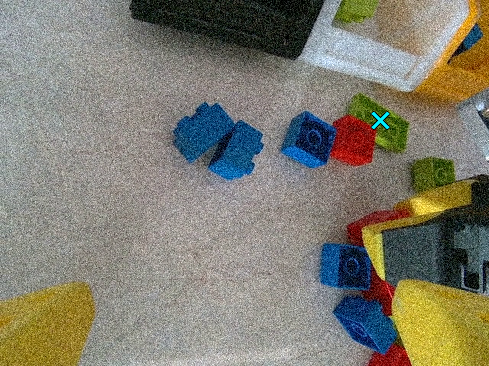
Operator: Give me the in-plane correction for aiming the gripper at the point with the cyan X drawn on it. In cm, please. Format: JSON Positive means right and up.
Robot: {"right_cm": 12.9, "up_cm": 0.4}
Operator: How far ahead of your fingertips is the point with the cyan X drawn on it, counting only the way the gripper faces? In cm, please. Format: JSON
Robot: {"answer_cm": 20.4}
